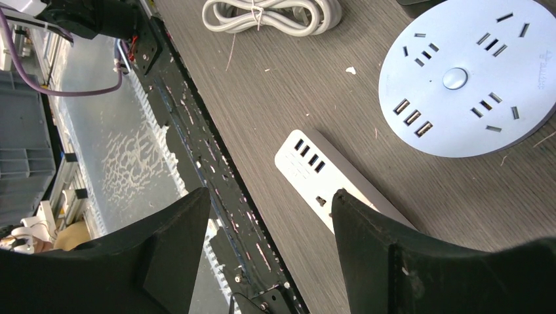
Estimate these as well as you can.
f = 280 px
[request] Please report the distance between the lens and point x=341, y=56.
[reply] 274 millimeters
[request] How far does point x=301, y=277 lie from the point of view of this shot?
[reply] 323 millimeters
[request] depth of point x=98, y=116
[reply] 661 millimeters
